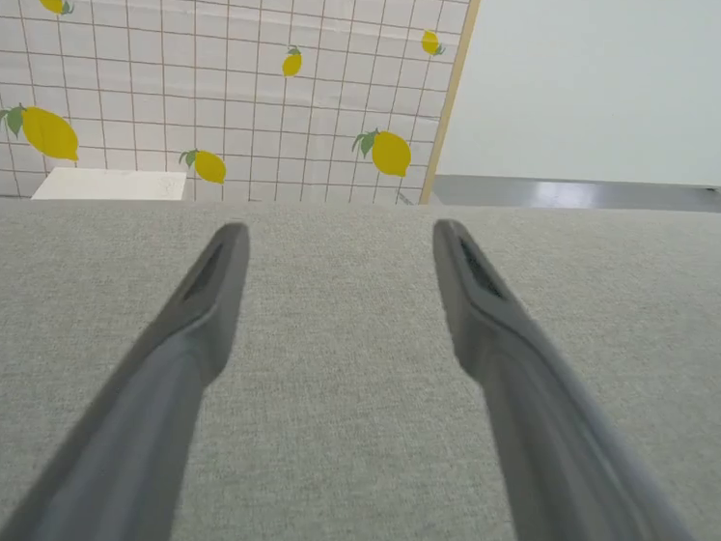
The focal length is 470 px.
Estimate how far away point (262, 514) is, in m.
0.156
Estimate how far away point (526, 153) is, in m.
1.163
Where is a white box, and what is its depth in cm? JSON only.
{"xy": [108, 185], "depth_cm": 78.8}
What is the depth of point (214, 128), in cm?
82.4
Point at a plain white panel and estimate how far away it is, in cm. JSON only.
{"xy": [654, 16], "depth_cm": 104.0}
